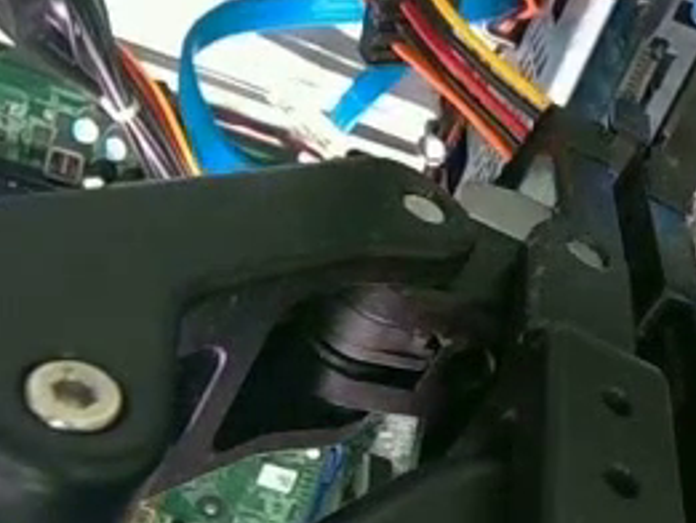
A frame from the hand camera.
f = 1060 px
For the spot at [526, 449] and the spot at [518, 46], which is farther from the camera? Use a full sentence.
When the spot at [526, 449] and the spot at [518, 46] are compared by camera distance, the farther is the spot at [518, 46].
For the spot at [286, 108] and the spot at [97, 316], which is farther from the camera? Use a full sentence.
When the spot at [286, 108] and the spot at [97, 316] are compared by camera distance, the farther is the spot at [286, 108].
For the spot at [294, 140] and the spot at [190, 516], which is farther from the camera? Use a full sentence.
When the spot at [294, 140] and the spot at [190, 516] are compared by camera distance, the farther is the spot at [190, 516].
What is the Euclidean distance between the spot at [526, 449] and the spot at [97, 316]? Roughly is fine. Use a full sentence.
Between the spot at [526, 449] and the spot at [97, 316], the distance is 36 millimeters.
Give the depth of the spot at [132, 318] relative to the camera. Roughly is fine. Use a full sentence.
The estimated depth of the spot at [132, 318] from the camera is 85 millimeters.
I need the actual distance from the spot at [286, 108] to the spot at [132, 318], not the on-screen one. Roughly is fine. Use a full sentence.
The spot at [286, 108] and the spot at [132, 318] sit about 211 millimeters from each other.
